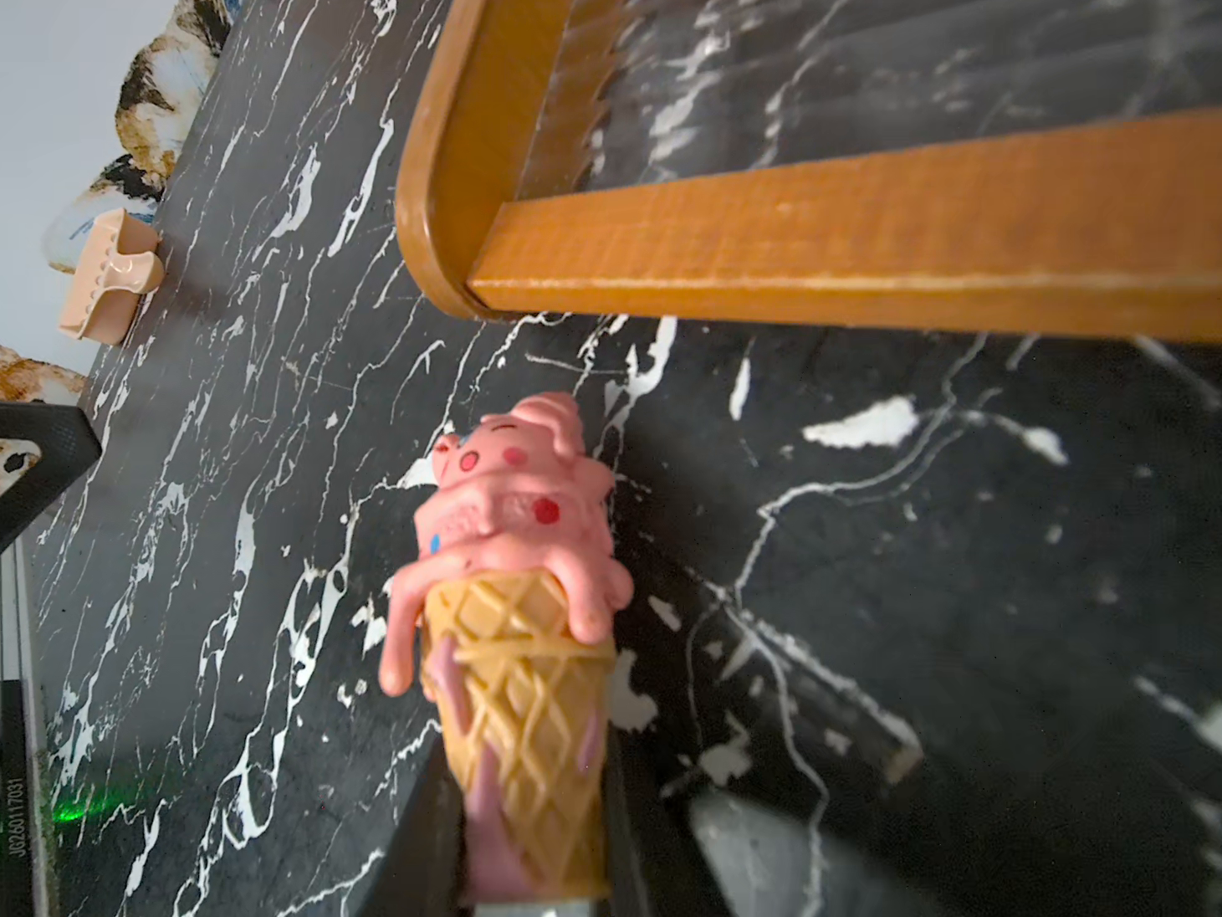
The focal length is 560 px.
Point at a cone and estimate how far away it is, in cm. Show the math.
Pixel: (536, 678)
Edges: (443, 735), (605, 735)
Apparent size = 605 - 443 = 162 px
True size ≈ 2.2 cm
Depth = focal length * true size / apparent size = 560 * 2.2 / 162 = 7.6 cm
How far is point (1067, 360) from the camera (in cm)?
7.2
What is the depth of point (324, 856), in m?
0.134
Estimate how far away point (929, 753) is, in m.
0.071
